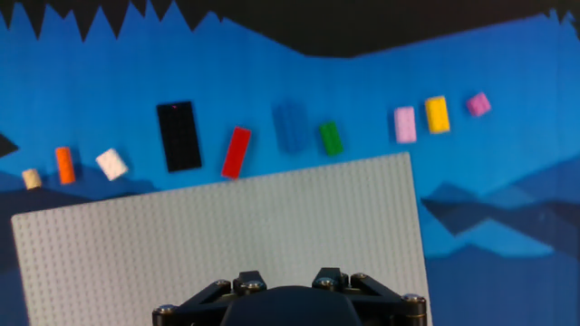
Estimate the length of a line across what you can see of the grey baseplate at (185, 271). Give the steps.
True size ~ 38.4 cm
Endpoints: (26, 295), (420, 238)
Apparent size = sqrt((420 - 26)**2 + (295 - 238)**2) = 398 px
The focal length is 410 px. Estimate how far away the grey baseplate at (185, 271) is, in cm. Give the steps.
Distance = focal length * true size / apparent size = 410 * 38.4 / 398 = 39.6 cm
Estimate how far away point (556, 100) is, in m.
0.425
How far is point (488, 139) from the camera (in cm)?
42.1
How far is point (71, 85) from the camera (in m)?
0.381
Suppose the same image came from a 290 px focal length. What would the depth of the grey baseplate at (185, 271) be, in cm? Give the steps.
Distance = focal length * true size / apparent size = 290 * 38.4 / 398 = 28.0 cm
